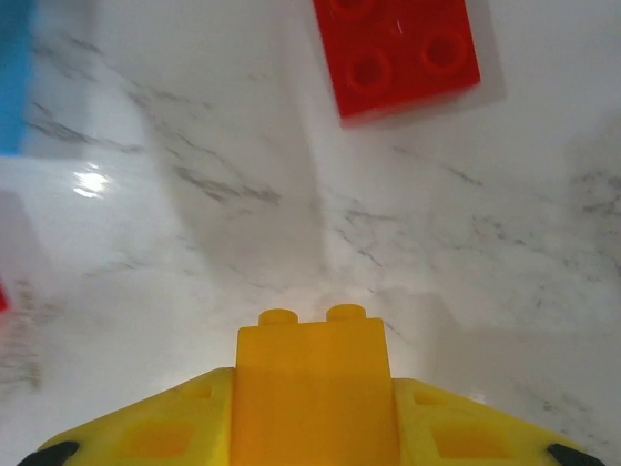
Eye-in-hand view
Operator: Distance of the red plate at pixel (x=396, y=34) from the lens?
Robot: I'd estimate 9.3 cm.
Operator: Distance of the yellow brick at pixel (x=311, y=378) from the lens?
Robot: I'd estimate 8.4 cm.
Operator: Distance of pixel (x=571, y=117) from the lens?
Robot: I'd estimate 11.1 cm.
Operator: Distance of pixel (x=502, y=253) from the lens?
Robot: I'd estimate 11.6 cm.
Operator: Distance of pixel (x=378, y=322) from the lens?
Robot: I'd estimate 9.2 cm.
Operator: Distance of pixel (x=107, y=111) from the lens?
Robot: I'd estimate 12.0 cm.
